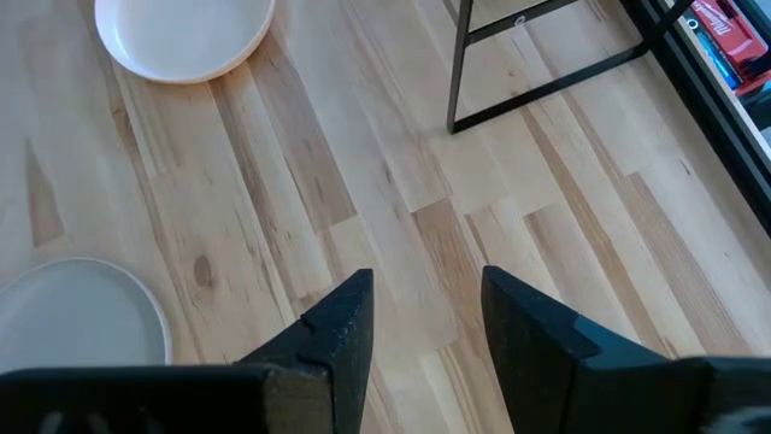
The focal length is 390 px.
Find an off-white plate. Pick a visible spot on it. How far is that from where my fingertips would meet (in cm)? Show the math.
Where the fingertips would meet: pixel (431, 284), depth ≈ 10.9 cm
Off-white plate: pixel (177, 41), depth ≈ 40.4 cm
Forward = object depth - fingertip depth = 40.4 - 10.9 = 29.5 cm
Right of the fingertips ≈ -23.5 cm
Down from the fingertips ≈ -20.2 cm
Distance = √(forward² + right² + down²) = √(29.5² + (-23.5)² + (-20.2)²) = 42.8 cm
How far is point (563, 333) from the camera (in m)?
0.07
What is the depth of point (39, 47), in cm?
41.4
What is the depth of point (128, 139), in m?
0.39
